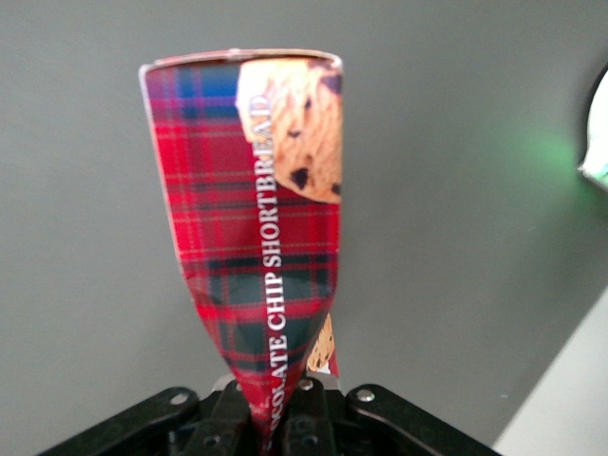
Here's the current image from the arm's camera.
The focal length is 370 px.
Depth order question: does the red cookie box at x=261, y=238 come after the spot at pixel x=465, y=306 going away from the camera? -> No
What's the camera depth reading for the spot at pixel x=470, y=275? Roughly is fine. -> Approx. 42 cm
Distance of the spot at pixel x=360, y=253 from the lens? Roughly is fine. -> Approx. 37 cm
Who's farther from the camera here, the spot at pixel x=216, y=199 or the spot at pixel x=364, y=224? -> The spot at pixel x=364, y=224
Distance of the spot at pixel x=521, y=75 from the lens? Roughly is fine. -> Approx. 36 cm
